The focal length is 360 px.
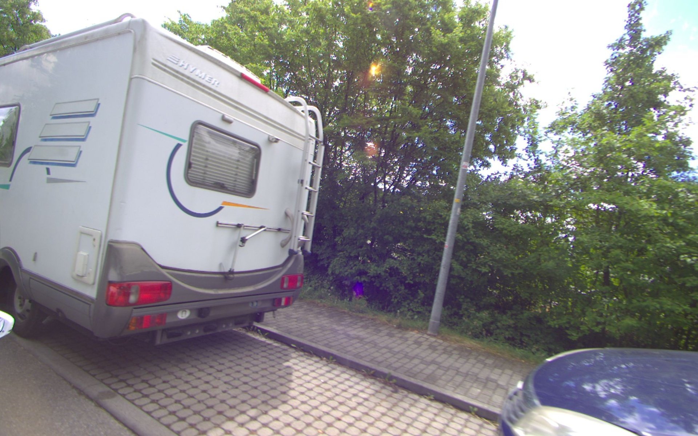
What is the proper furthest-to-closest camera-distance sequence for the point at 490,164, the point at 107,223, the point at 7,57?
the point at 490,164, the point at 7,57, the point at 107,223

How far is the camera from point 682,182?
18.0 ft

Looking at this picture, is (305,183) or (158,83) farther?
(305,183)

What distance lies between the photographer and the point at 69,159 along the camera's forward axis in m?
2.94

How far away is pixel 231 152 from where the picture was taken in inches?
133

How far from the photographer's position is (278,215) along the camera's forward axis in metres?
3.97

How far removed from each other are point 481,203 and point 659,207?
9.32 ft

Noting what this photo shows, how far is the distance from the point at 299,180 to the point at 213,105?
4.38 ft

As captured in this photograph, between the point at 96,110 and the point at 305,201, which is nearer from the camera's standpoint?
the point at 96,110

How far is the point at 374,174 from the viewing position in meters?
10.6

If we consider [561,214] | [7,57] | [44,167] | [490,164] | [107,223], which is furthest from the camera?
[490,164]

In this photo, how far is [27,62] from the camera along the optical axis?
3513mm

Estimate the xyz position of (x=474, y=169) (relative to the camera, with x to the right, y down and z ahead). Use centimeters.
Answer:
(336, -150, 971)

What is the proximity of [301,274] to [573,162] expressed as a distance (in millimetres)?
4638

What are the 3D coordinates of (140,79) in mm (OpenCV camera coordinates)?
(-1492, -1017, 2547)

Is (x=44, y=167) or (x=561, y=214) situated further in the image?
(x=561, y=214)

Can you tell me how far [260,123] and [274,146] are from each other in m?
0.28

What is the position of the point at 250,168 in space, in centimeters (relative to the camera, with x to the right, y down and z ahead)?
(-101, -57, 361)

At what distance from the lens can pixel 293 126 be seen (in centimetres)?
405

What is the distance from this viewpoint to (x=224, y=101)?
319cm

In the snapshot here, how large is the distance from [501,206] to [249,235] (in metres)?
5.44

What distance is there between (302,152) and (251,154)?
733 millimetres

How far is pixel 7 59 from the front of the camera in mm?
3754
